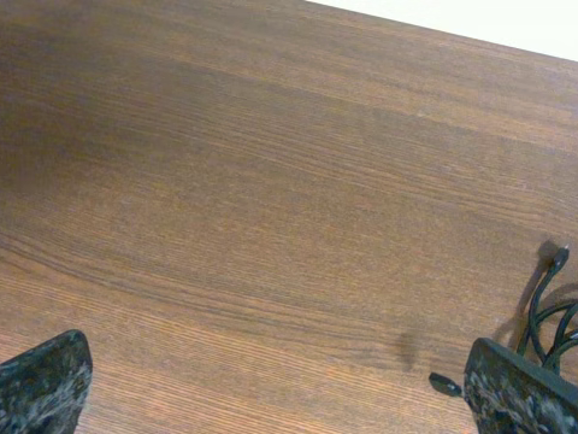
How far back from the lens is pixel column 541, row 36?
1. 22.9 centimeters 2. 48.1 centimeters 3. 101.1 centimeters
2. 48.1 centimeters
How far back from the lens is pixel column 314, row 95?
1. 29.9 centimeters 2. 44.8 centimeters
2. 44.8 centimeters
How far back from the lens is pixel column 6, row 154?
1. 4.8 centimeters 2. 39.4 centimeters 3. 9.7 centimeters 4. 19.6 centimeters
2. 39.4 centimeters
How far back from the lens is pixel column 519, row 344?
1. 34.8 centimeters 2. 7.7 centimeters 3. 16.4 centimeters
1. 34.8 centimeters
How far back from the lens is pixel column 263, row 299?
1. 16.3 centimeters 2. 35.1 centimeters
2. 35.1 centimeters
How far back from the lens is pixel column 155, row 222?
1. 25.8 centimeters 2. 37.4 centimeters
2. 37.4 centimeters
